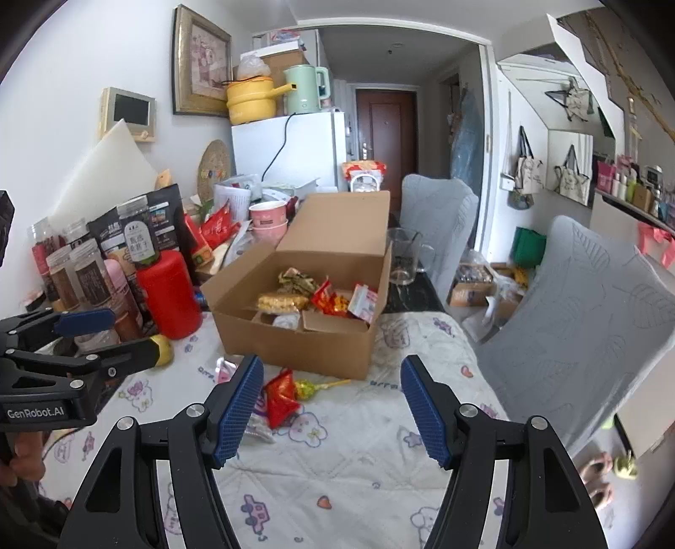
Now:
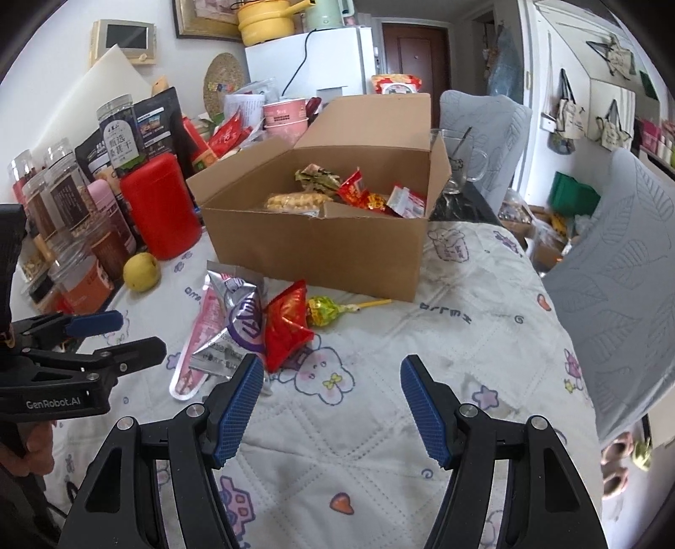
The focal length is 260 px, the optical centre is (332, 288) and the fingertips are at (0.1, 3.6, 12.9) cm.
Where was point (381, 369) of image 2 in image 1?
[344, 425]
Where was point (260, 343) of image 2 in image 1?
[265, 411]
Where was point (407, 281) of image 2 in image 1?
[361, 367]
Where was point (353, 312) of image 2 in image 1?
[325, 389]
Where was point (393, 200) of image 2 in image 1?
[354, 302]
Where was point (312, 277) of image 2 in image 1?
[296, 365]
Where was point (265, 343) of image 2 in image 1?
[268, 410]
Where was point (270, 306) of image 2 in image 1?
[269, 386]
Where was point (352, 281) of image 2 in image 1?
[324, 368]
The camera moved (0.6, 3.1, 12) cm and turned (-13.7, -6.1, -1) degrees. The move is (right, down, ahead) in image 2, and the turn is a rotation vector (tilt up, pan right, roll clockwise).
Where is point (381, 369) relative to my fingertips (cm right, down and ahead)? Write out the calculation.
Match in image 1: (344, 425)
Lens distortion: too large to triangulate
Depth ~ 18.8 cm
Right of the camera ~ 3.7 cm
Down from the camera ~ 6.1 cm
Offset = (right, down, depth) - fingertips = (3.7, 6.1, 18.8) - (0.1, 3.6, 12.9) = (3.6, 2.5, 5.9) cm
Would the fingertips close on that exact spot? no
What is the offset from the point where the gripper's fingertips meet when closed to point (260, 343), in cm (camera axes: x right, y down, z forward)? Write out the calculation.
Match in image 1: (265, 411)
Lens distortion: too large to triangulate
Depth ~ 19.6 cm
Right of the camera ~ -5.6 cm
Down from the camera ~ 4.3 cm
Offset = (right, down, depth) - fingertips = (-5.6, 4.3, 19.6) - (0.1, 3.6, 12.9) = (-5.7, 0.7, 6.7) cm
Would the fingertips close on that exact spot? no
